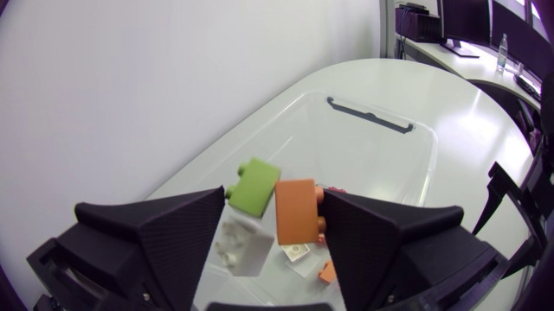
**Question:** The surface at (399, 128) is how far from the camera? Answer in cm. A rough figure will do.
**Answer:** 20cm or so.

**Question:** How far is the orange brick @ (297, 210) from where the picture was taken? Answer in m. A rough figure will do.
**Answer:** I'd estimate 0.09m.

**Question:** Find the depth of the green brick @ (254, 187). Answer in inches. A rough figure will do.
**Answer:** Somewhere near 4in.

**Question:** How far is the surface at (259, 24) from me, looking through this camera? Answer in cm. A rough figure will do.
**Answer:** It's 48cm away.

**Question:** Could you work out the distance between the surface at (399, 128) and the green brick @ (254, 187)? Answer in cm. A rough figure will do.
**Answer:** Around 19cm, point to point.

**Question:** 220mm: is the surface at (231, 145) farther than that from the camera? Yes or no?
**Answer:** Yes

